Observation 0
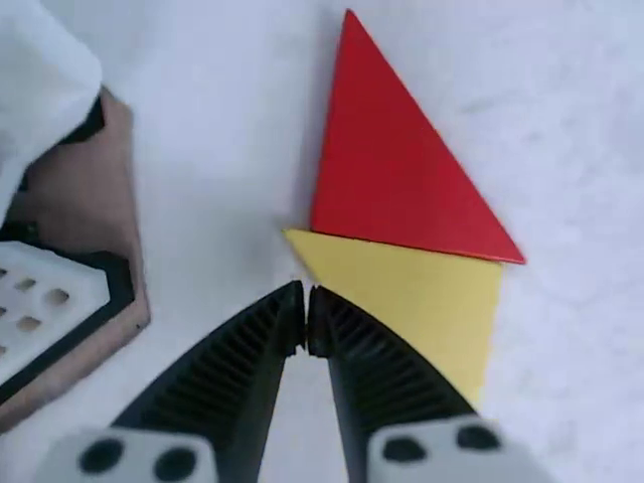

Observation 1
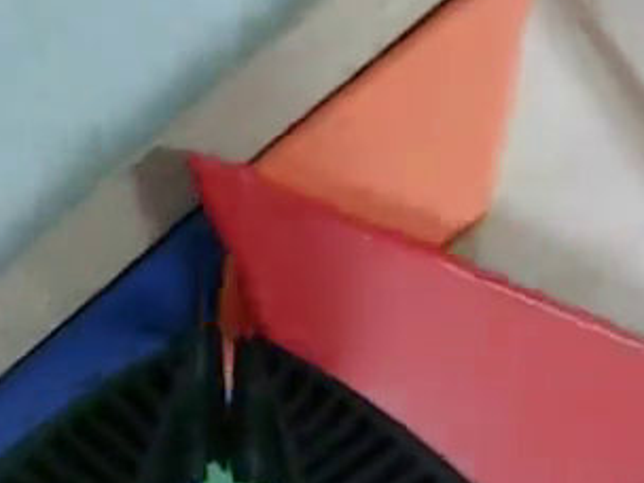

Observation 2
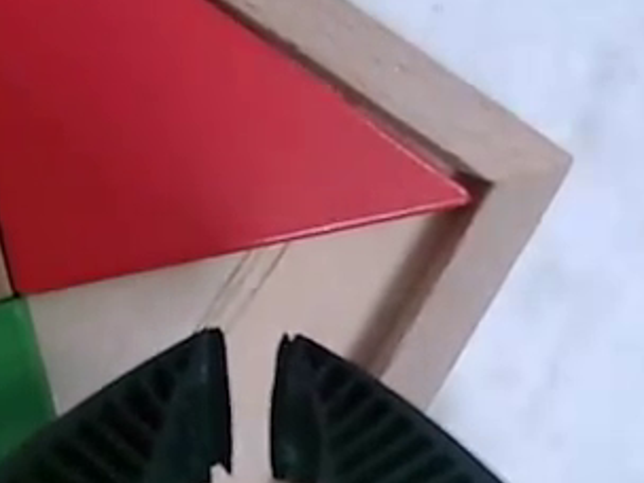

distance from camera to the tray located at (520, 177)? 14.7 centimetres
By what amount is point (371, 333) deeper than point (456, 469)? 4.8 centimetres
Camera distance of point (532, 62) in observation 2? 15.5 centimetres
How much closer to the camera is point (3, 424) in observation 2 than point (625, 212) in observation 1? 2.3 centimetres
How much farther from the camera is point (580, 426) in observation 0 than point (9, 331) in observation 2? 4.8 centimetres
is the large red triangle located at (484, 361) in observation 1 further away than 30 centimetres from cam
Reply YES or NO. NO
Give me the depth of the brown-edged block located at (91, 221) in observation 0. 16.1 centimetres
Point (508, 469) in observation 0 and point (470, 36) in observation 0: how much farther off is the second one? 9.4 centimetres
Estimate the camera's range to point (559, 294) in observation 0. 17.6 centimetres
